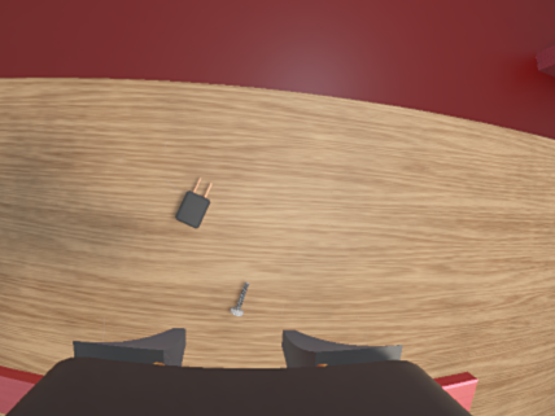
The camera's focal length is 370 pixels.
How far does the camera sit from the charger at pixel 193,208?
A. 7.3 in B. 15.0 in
B
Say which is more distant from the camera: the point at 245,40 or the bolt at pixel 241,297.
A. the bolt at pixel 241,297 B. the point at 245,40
B
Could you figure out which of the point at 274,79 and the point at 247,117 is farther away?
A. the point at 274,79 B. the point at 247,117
A
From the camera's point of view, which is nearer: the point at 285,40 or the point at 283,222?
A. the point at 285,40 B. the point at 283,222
B
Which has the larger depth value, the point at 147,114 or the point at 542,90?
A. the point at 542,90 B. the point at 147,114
A
